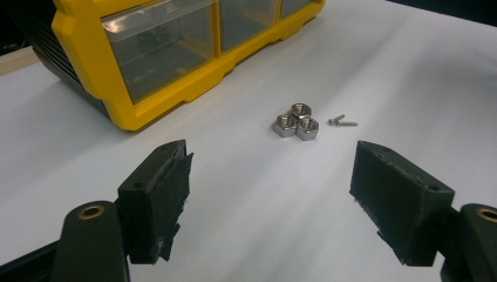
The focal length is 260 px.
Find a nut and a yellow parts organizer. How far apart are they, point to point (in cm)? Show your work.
Nut: pixel (307, 126), depth: about 25.9 cm
Yellow parts organizer: pixel (152, 51), depth: about 22.7 cm
Difference across the image: about 15.9 cm
Depth difference = 25.9 - 22.7 = 3.2 cm
Distance = sqrt(difference across the image^2 + depth difference^2) = sqrt(15.9^2 + 3.2^2) = 16.2 cm
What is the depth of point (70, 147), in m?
0.235
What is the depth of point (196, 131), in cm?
25.5
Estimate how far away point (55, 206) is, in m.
0.196
